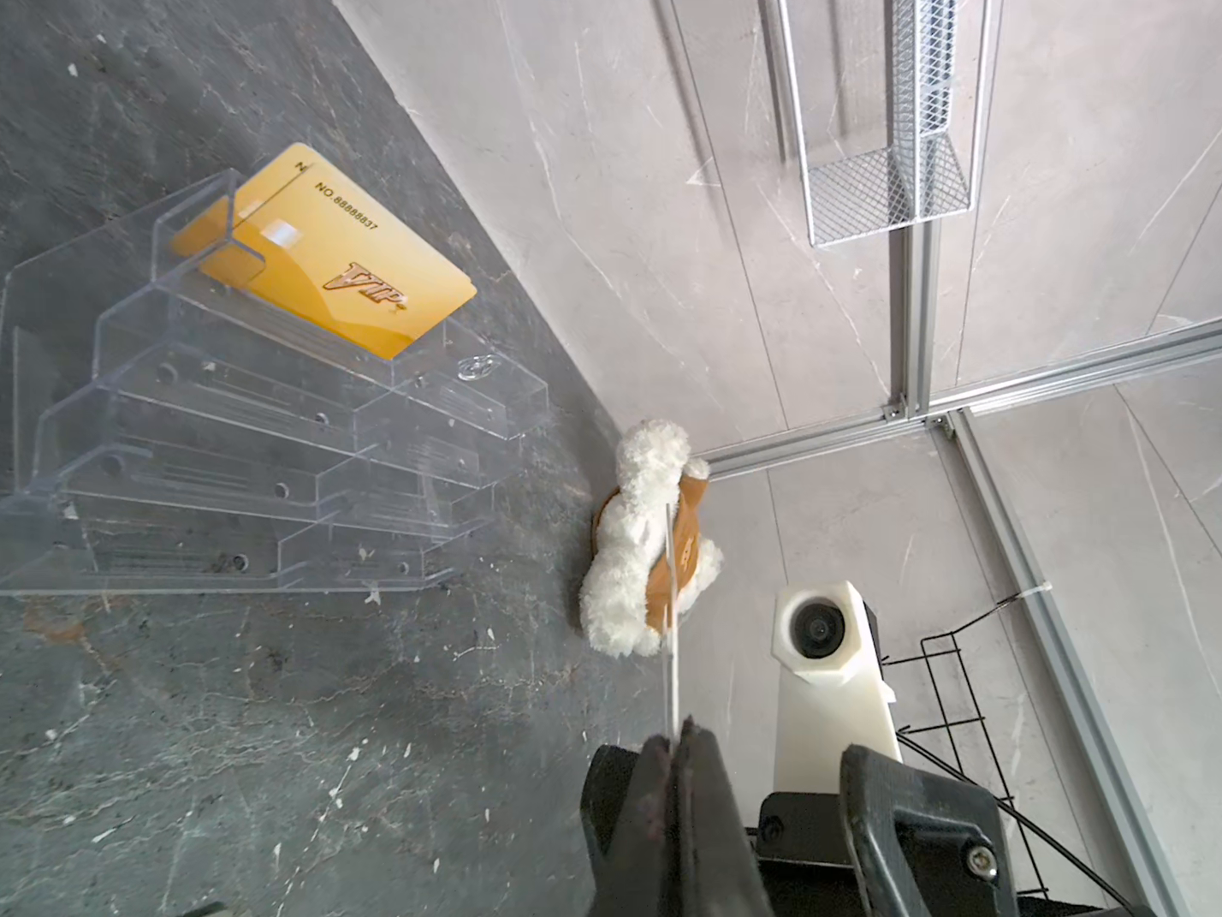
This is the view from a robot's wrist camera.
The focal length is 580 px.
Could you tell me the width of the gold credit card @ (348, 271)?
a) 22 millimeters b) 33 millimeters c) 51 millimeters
c) 51 millimeters

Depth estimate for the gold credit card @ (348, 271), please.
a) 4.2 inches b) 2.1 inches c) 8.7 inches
c) 8.7 inches

